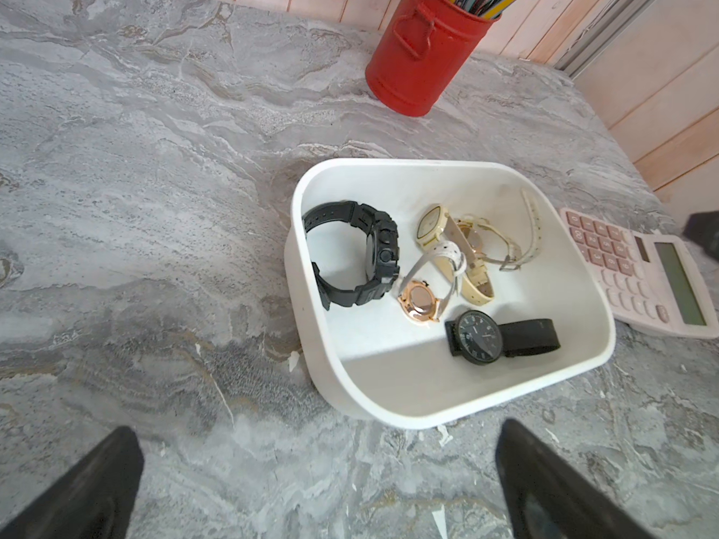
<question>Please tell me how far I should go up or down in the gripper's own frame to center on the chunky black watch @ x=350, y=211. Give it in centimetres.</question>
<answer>The TCP, moving up or down in the end effector's frame to center on the chunky black watch @ x=350, y=211, needs to go 2.5 centimetres down.</answer>
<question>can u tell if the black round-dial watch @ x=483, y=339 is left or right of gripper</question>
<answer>Right!</answer>
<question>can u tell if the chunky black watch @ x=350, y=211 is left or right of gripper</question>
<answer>Right!</answer>
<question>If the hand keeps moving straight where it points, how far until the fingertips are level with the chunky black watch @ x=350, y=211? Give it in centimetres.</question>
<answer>The chunky black watch @ x=350, y=211: 19.6 centimetres.</answer>
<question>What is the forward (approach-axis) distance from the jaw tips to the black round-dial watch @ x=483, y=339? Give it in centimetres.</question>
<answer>It's 15.5 centimetres.</answer>
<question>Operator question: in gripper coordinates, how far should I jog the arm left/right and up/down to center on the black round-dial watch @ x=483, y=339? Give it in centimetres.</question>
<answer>Go 12.9 centimetres to the right and 10.9 centimetres down.</answer>
